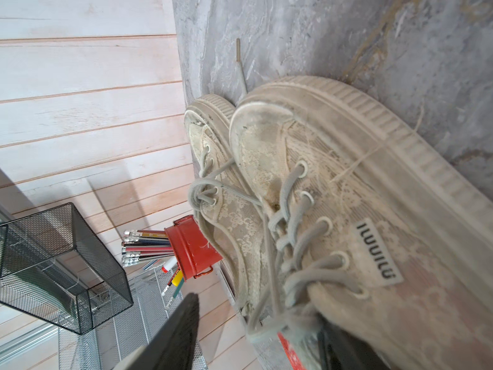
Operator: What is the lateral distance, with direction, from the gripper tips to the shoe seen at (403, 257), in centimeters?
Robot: Right by 5.8 cm.
